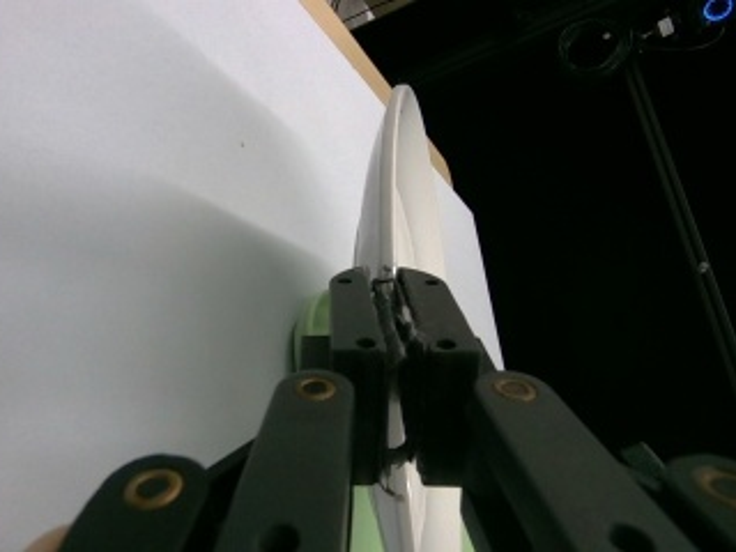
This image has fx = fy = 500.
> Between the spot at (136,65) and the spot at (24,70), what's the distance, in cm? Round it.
about 5 centimetres
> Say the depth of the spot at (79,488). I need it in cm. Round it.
about 14 centimetres
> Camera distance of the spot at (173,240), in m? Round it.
about 0.19 metres
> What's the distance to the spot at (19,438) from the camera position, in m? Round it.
about 0.13 metres
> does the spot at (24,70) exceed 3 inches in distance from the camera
yep
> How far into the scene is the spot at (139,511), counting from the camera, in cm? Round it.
about 5 centimetres
